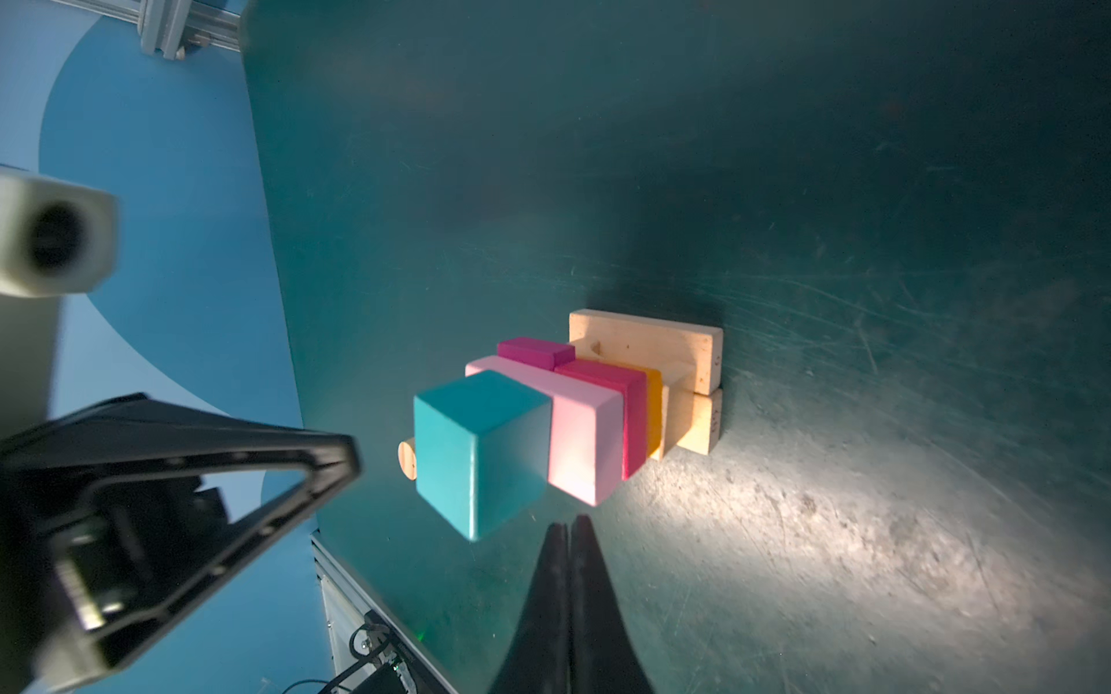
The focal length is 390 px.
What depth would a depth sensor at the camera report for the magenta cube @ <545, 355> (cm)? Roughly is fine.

14 centimetres

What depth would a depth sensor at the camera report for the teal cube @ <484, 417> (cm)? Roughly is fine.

10 centimetres

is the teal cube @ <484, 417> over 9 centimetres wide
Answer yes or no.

no

